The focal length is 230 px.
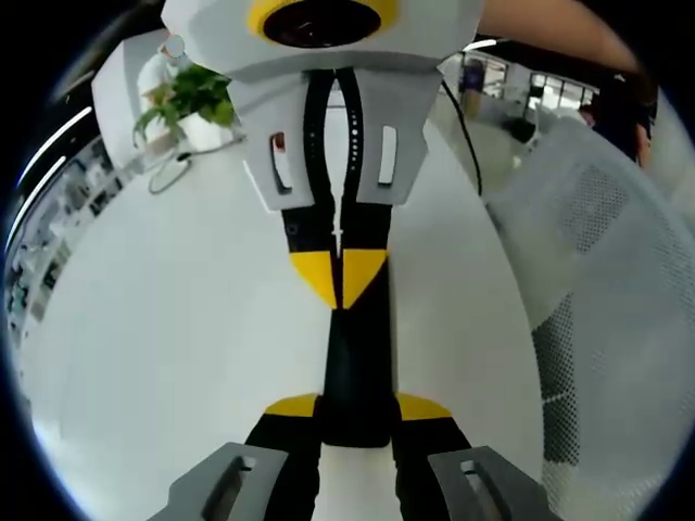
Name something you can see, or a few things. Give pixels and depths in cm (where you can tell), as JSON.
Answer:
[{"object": "slim black remote", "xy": [353, 358], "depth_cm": 12.9}, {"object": "white mesh chair", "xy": [608, 250]}, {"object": "white table", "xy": [174, 326], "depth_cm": 15.2}, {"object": "potted plant", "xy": [190, 92]}, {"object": "thin cable", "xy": [163, 174]}]

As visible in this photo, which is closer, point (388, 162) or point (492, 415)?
point (492, 415)

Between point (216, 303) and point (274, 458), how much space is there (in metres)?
0.151

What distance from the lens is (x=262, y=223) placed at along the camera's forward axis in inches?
8.84

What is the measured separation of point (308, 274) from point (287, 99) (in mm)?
85

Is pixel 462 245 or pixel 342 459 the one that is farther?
pixel 462 245

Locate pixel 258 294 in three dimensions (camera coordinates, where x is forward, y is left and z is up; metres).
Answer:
(0.169, 0.079, -0.011)

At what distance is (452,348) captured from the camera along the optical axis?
0.137m

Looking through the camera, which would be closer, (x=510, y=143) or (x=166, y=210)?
(x=166, y=210)

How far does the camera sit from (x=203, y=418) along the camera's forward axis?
10.9 cm

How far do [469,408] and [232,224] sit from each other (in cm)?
27.9

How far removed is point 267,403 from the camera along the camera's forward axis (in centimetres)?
12.0

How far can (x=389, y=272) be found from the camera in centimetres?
17.6

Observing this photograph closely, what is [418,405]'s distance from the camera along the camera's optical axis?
0.276 feet

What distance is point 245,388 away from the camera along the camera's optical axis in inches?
4.93

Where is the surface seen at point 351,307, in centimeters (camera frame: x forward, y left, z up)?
(14.9, 0.5, -1.7)

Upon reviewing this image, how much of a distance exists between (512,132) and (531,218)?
130.62 inches

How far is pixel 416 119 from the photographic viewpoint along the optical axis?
7.3 centimetres
